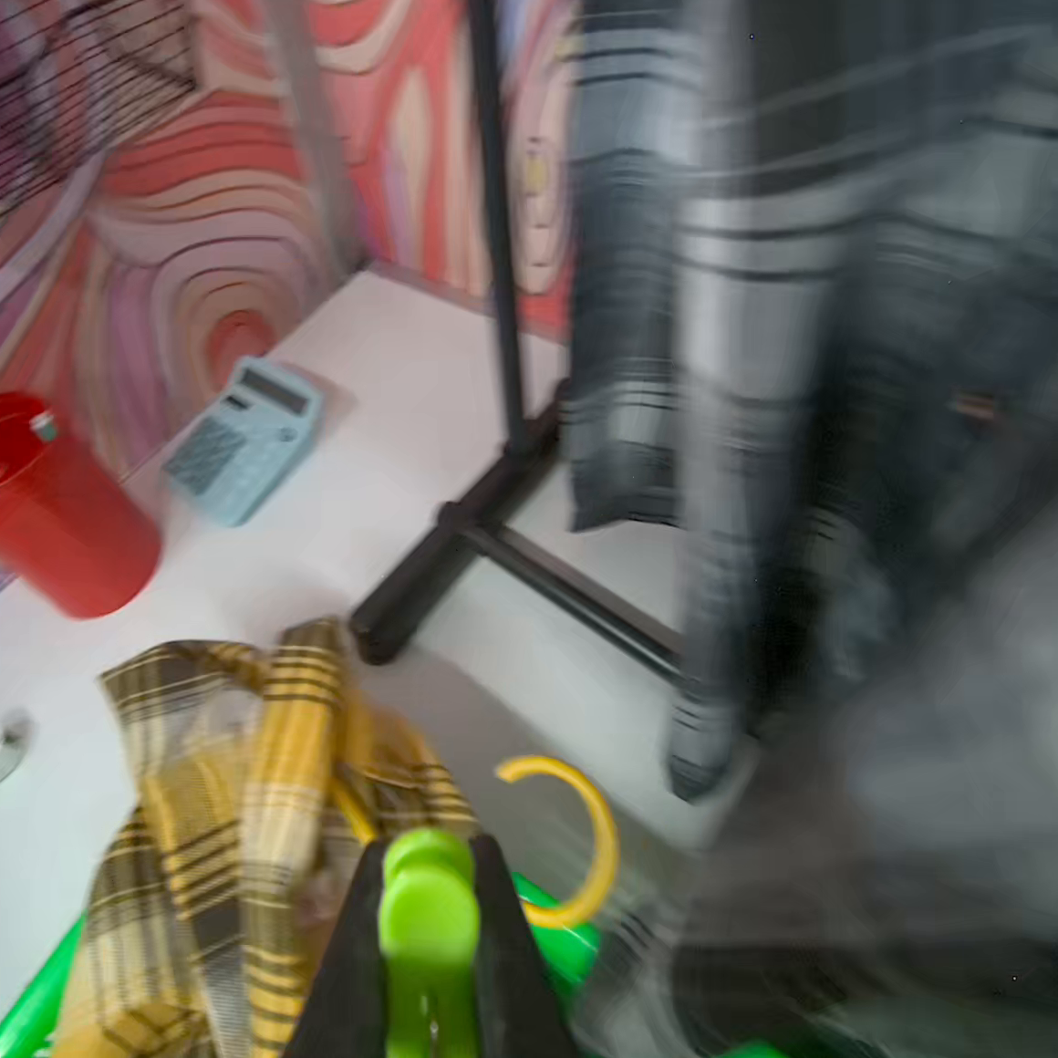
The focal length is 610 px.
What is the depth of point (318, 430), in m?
0.612
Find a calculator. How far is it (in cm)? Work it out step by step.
Location: (252, 436)
Endpoints: (199, 509), (296, 374)
Span in pixels = √((296 - 199)² + (509 - 374)²) = 166 px
Actual span ≈ 15.1 cm
Distance from the camera = focal length × actual span / span in pixels = 610 × 15.1 / 166 = 55.5 cm
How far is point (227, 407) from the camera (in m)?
0.616
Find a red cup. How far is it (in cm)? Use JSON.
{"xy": [63, 504], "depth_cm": 45.4}
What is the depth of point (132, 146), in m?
0.562
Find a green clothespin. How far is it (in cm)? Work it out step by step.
Location: (428, 915)
Endpoints: (380, 949), (475, 949)
Span in pixels = 475 - 380 = 95 px
Actual span ≈ 1.1 cm
Distance from the camera = focal length × actual span / span in pixels = 610 × 1.1 / 95 = 7.1 cm
